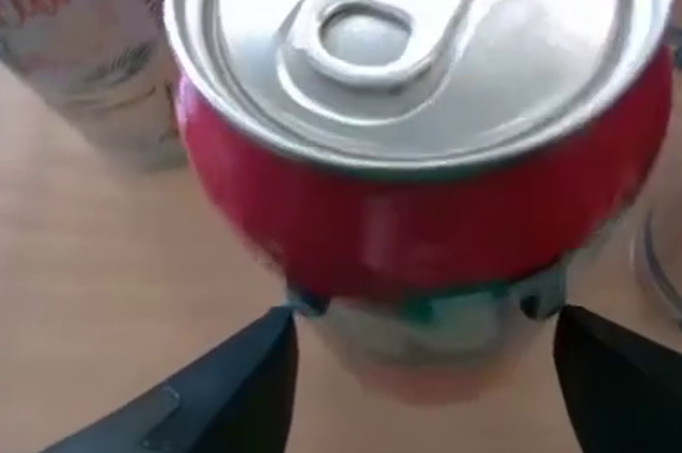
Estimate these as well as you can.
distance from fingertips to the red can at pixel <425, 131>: 6.1 centimeters.
